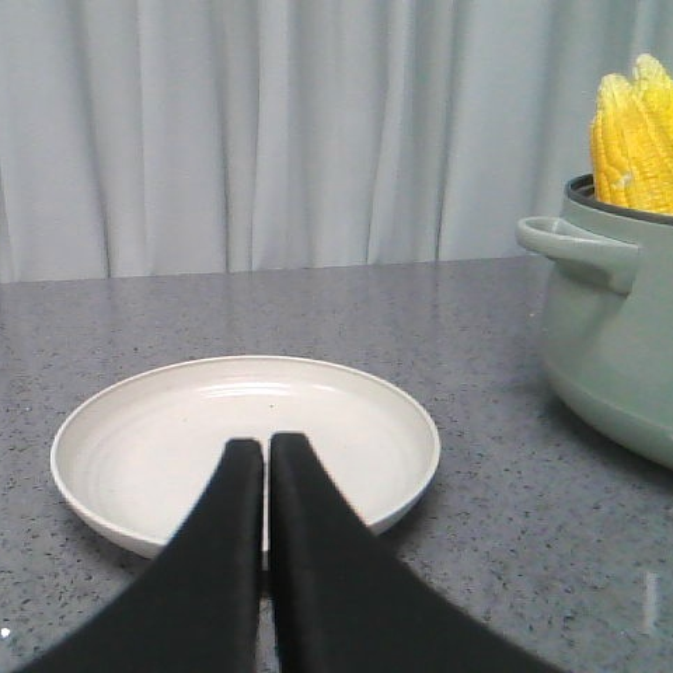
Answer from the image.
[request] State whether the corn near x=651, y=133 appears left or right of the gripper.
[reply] Right.
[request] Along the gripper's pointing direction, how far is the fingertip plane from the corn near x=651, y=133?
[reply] 12.3 inches.
